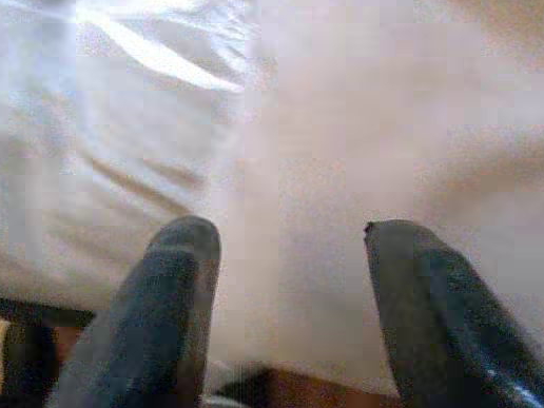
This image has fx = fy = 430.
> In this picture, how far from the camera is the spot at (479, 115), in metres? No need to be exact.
0.12 metres
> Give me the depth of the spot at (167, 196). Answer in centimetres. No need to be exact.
22 centimetres
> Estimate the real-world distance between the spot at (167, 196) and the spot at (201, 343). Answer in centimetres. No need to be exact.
16 centimetres
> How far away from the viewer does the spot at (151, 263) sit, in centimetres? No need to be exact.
7 centimetres
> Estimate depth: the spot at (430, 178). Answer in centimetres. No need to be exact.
13 centimetres
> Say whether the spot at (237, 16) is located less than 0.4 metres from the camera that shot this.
yes
